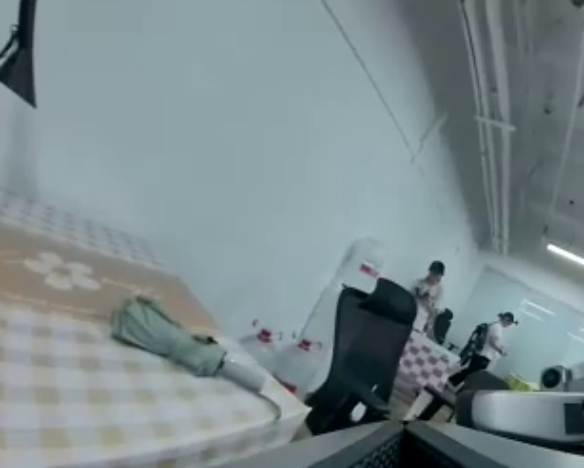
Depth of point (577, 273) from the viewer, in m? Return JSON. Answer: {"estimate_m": 2.32}
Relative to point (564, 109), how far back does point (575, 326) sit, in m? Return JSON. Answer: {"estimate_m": 0.73}
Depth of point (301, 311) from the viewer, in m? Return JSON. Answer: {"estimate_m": 1.71}
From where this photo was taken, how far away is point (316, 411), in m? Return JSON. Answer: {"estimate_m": 0.81}
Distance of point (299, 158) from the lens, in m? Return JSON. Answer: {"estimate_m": 1.33}
